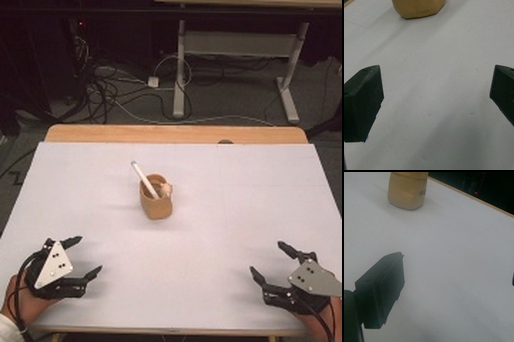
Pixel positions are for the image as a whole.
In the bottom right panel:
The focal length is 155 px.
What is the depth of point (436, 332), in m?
0.133
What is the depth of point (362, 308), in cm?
6.5
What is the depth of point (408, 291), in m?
0.158
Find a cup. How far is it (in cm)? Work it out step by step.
Pixel: (407, 190)
Endpoints: (389, 188), (424, 191)
Span in the image = √((424 − 389)² + (191 − 188)²) = 35 px
Physical span ≈ 6.8 cm
Depth = focal length × physical span ÷ span in the image = 155 × 6.8 ÷ 35 = 30.1 cm
